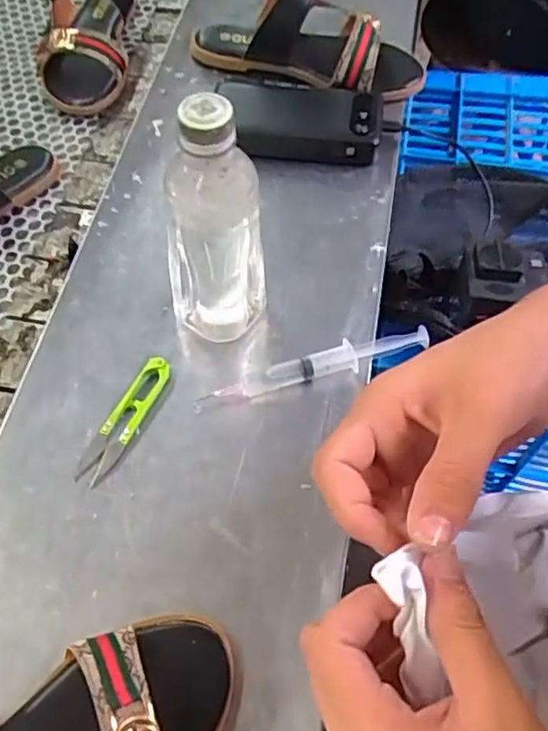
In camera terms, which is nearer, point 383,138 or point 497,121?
point 383,138

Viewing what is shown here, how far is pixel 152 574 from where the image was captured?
0.38 m

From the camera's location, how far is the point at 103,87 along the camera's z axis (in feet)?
2.17

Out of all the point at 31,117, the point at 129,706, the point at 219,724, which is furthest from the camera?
the point at 31,117

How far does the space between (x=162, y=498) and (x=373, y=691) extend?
21.9 cm

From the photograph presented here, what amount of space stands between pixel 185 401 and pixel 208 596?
138 millimetres

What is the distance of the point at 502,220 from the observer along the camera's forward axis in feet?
2.23

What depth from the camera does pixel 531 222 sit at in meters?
0.67

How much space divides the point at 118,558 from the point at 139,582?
20mm

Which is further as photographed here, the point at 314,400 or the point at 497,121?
the point at 497,121

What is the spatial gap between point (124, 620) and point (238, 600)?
6.9 cm

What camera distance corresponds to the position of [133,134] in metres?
0.59

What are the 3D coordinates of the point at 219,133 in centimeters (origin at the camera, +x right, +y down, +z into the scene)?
(-2.9, -12.0, 33.6)

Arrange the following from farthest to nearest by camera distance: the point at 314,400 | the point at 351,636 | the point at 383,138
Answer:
1. the point at 383,138
2. the point at 314,400
3. the point at 351,636

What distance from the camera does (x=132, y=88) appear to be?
2.244 feet

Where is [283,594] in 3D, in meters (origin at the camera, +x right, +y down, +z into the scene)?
(0.006, 0.137, 0.369)

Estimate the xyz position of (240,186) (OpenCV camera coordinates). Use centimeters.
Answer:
(-2.0, -10.1, 36.8)

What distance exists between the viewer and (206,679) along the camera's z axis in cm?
34.0

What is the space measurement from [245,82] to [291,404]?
0.33 meters

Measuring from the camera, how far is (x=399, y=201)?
0.68 meters

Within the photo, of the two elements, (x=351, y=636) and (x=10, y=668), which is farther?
(x=10, y=668)

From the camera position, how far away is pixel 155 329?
1.567 feet

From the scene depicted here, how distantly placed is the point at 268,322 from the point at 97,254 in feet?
0.49
